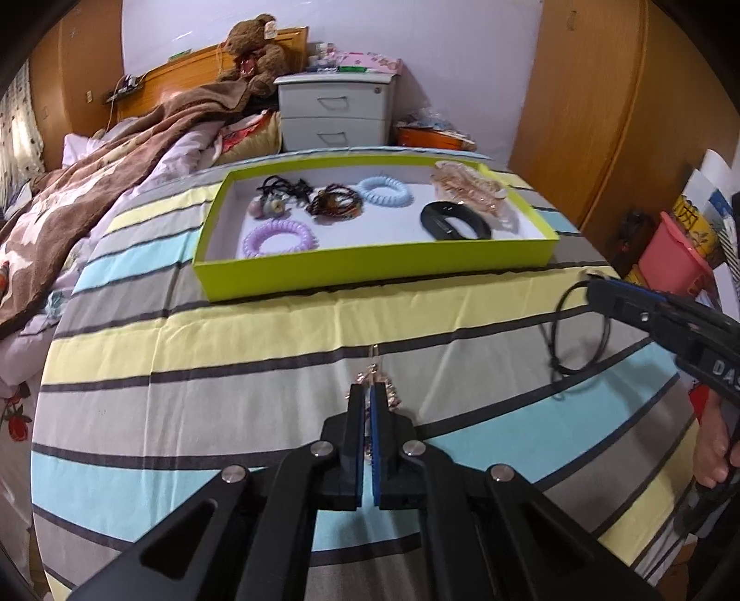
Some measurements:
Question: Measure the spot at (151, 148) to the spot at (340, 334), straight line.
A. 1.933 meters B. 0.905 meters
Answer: B

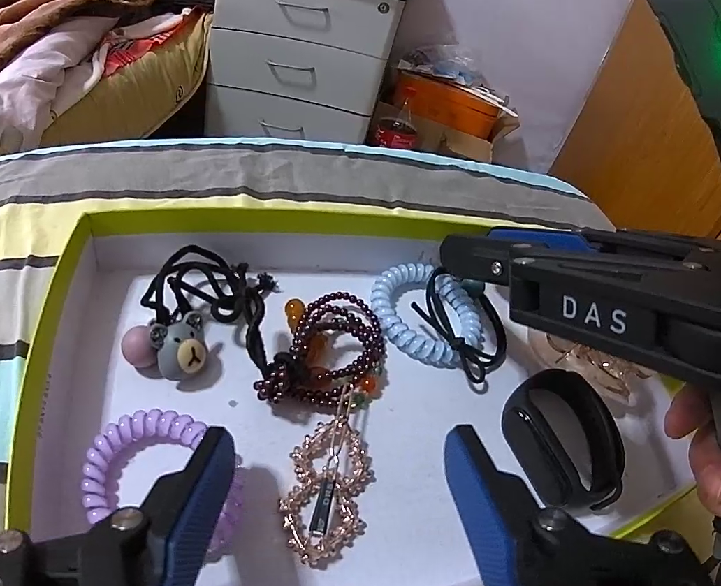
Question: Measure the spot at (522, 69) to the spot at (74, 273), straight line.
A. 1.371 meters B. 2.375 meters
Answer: A

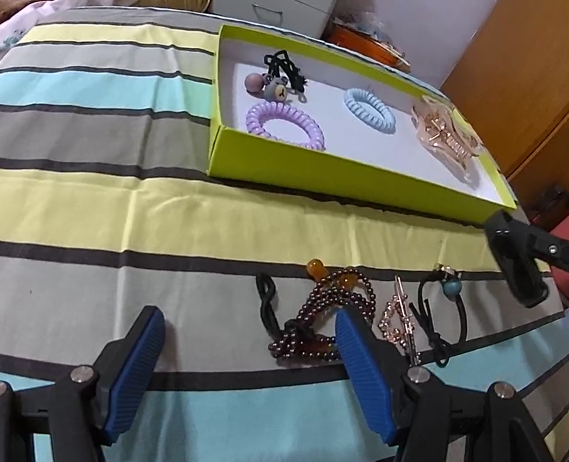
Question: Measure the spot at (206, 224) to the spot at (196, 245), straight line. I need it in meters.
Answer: 0.013 meters

